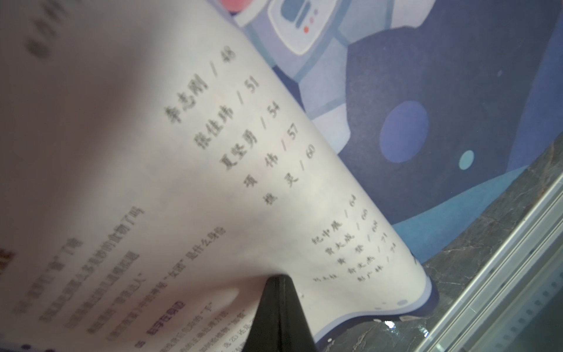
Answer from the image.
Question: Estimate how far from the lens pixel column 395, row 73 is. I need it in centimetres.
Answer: ~8.2 centimetres

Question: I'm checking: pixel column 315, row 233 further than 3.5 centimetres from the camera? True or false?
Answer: true

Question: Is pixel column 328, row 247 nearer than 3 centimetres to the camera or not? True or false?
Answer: false

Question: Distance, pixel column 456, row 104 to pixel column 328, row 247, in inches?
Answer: ~3.5 inches

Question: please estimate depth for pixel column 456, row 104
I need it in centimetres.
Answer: ~9.4 centimetres

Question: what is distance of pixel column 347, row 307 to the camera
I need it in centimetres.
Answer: ~10.2 centimetres

